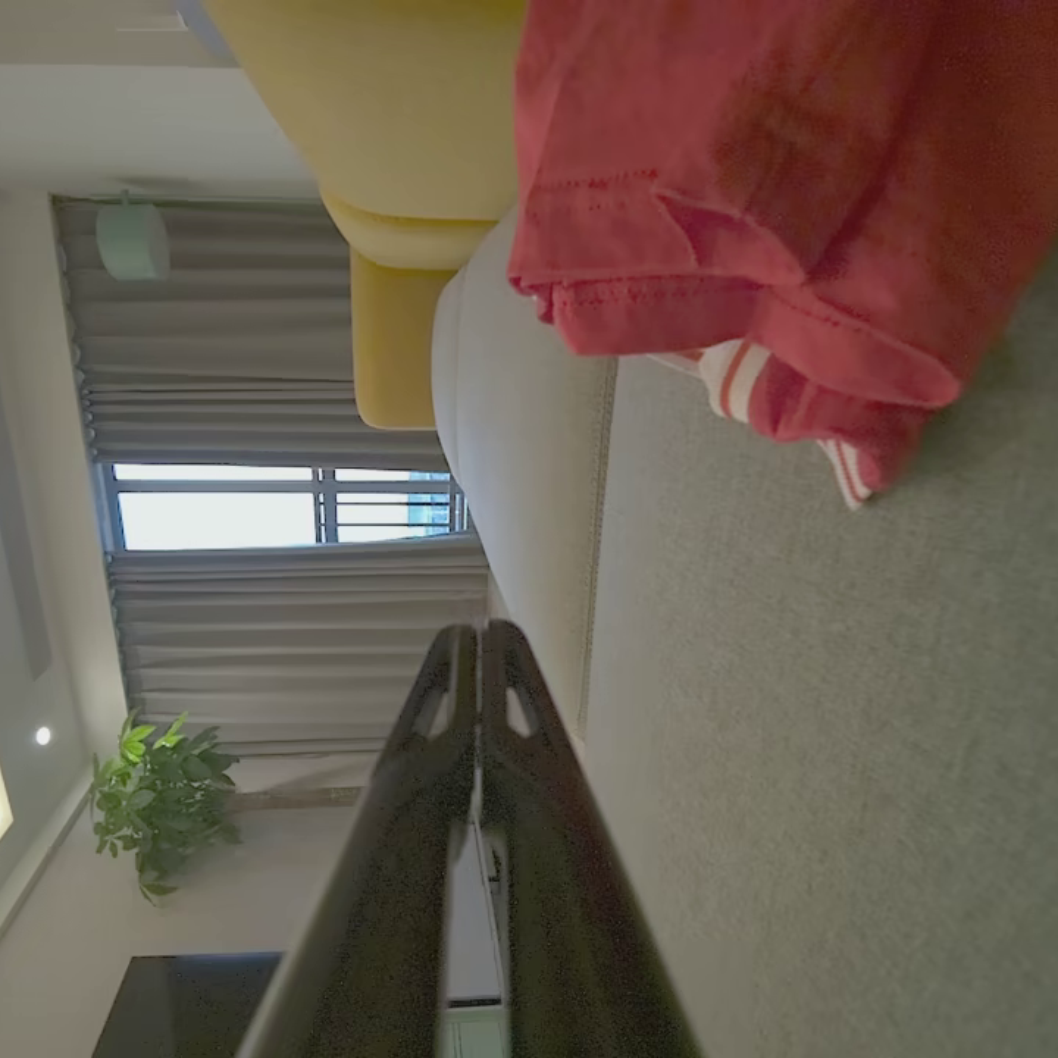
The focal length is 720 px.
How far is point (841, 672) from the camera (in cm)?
18.0
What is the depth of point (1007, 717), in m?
0.134
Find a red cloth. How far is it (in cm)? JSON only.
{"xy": [794, 193], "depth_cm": 11.1}
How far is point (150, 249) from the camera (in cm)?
289.9
